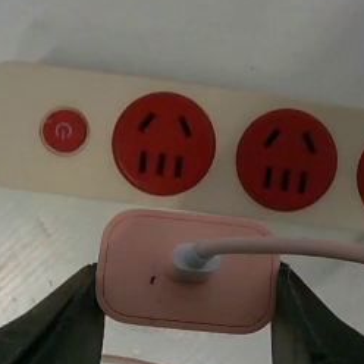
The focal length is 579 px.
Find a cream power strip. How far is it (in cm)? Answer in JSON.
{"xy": [314, 113], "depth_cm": 21.0}
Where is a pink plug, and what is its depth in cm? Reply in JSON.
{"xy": [187, 273], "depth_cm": 12.8}
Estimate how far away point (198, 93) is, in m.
0.21
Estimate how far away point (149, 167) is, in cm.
20.6
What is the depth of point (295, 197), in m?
0.21
